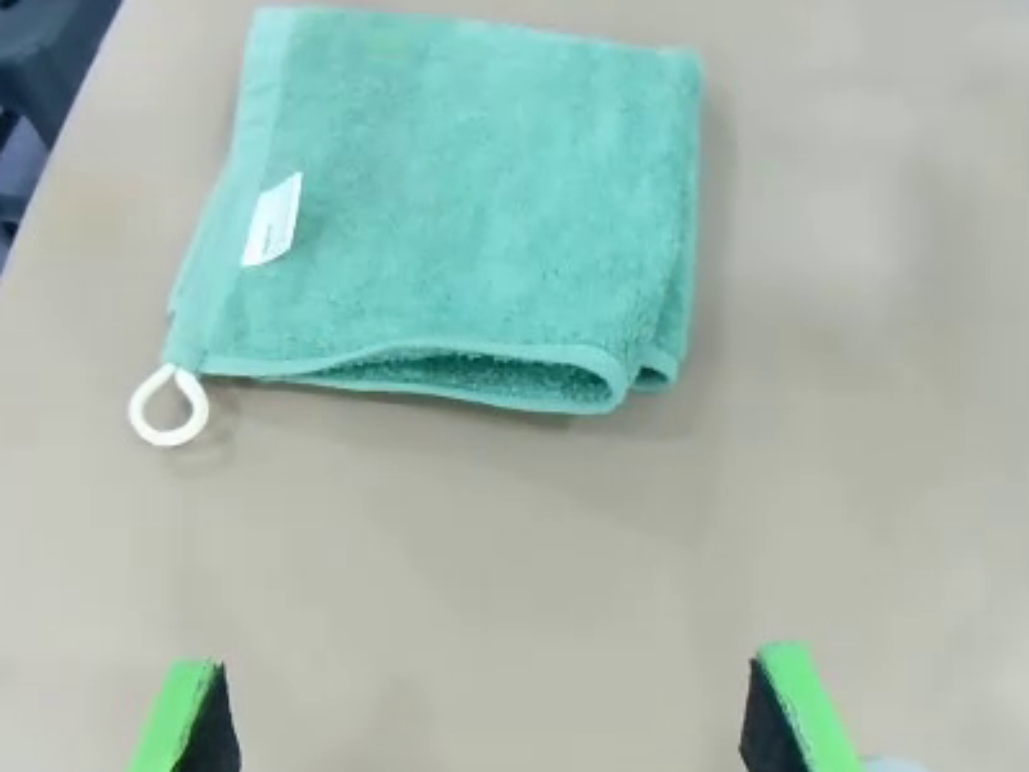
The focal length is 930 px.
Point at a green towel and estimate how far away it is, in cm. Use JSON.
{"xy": [487, 230], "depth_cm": 36.5}
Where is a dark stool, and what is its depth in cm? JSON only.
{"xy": [14, 37], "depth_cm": 106.5}
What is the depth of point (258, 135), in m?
0.39
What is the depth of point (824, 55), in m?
0.41
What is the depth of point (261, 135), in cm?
38.9
